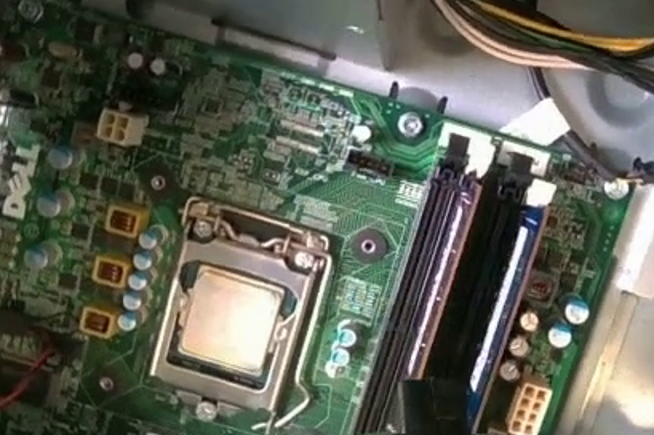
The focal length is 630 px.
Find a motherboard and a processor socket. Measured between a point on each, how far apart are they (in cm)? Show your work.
Motherboard: pixel (210, 247), depth ≈ 21.2 cm
Processor socket: pixel (253, 271), depth ≈ 21.2 cm
Gap in the image plane ≈ 1.7 cm
Depth gap = 21.2 - 21.2 = 0.0 cm
Total distance = √(gap in the image plane² + depth gap²) = √(1.7² + 0.0²) = 1.7 cm
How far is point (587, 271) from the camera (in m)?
0.22
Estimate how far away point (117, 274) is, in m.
0.21
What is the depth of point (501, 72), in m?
0.22
